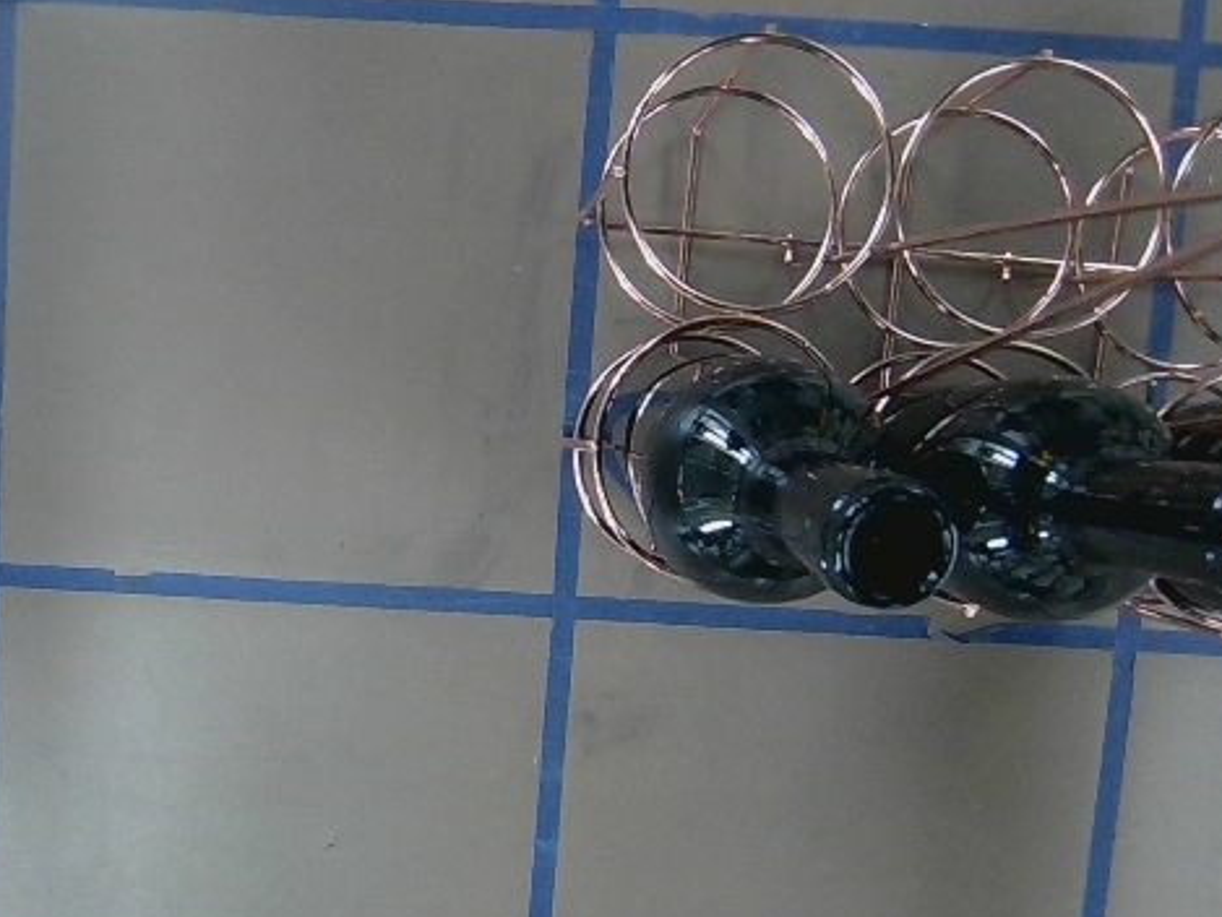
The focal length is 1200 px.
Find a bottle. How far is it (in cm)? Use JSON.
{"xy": [767, 509], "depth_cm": 30.6}
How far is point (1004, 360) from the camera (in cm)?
49.3
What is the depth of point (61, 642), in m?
0.511
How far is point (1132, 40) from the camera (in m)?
0.481
